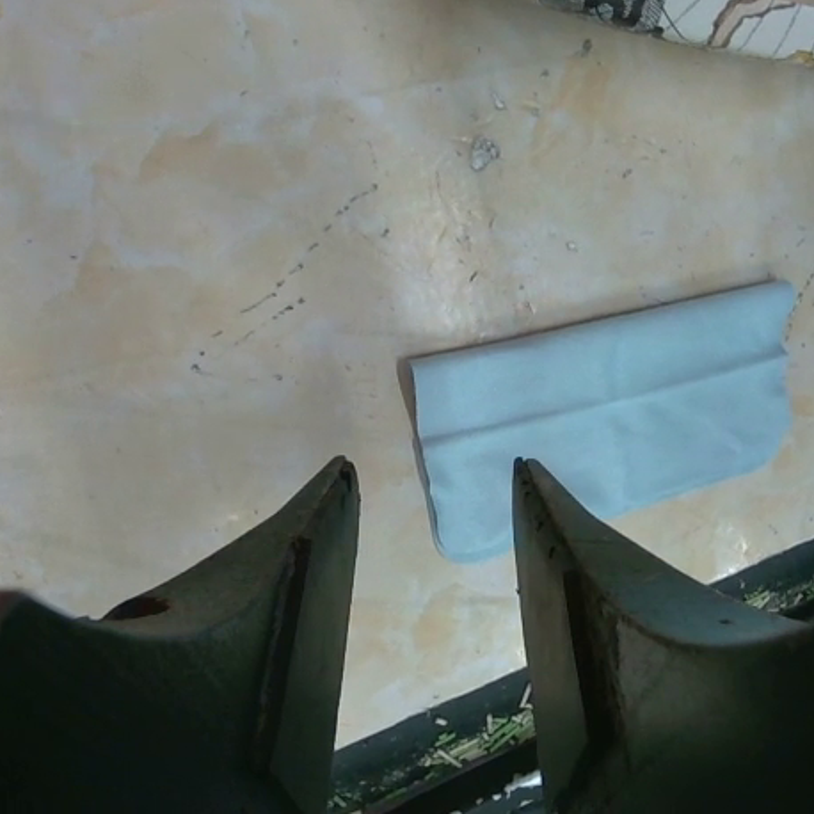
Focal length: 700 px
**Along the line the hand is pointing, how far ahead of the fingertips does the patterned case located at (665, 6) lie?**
0.076 meters

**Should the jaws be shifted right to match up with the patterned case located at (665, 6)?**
Yes

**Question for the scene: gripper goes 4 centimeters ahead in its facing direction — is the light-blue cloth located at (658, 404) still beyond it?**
Yes

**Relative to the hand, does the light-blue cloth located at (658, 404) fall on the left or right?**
Right

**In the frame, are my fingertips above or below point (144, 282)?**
Below

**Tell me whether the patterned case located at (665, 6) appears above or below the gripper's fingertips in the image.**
Above

